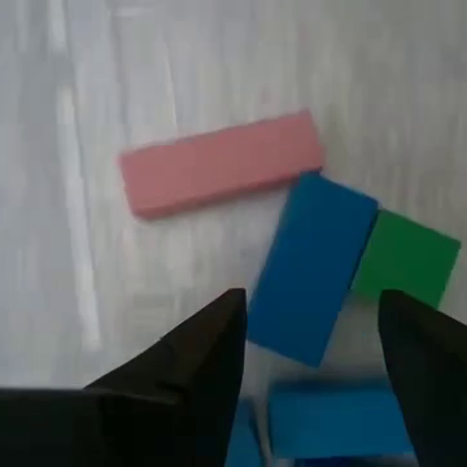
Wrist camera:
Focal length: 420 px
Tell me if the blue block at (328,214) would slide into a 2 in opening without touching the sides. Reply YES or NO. YES
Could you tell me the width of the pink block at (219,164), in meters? 0.024 m
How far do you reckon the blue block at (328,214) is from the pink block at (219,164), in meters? 0.044 m
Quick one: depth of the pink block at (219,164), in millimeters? 153 mm
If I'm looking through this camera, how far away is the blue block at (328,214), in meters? 0.140 m
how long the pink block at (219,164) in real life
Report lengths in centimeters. 7.2 cm
